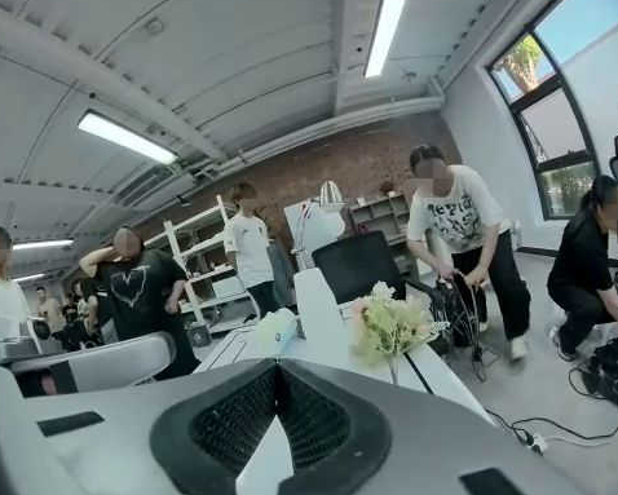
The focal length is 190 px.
Q1. Is the surface at (197, 97) or is the surface at (292, 98) the farther one from the camera? Tell me briefly.
A1. My answer is the surface at (292, 98).

Q2. What is the depth value of the surface at (273, 93)? Round it. Tell me briefly.
A2. Looks like 2.1 m.

Q3. Give me the depth of the surface at (212, 251). Round it. Tell me briefly.
A3. 3.0 m or so.

Q4. What's the distance to the surface at (418, 283) from the camera position? Round it. Tell me briefly.
A4. Depth: 1.0 m.

Q5. How far from the camera would you say the surface at (277, 131) is? Round it. Tell me briefly.
A5. 3.0 m or so.

Q6. Compute the depth of the surface at (219, 191) in camera coordinates. Round it. Tell me briefly.
A6. Maybe 3.1 m.

Q7. Distance of the surface at (292, 98) relative to the surface at (277, 131)? Round it. Tell me briefly.
A7. Approximately 0.7 m.

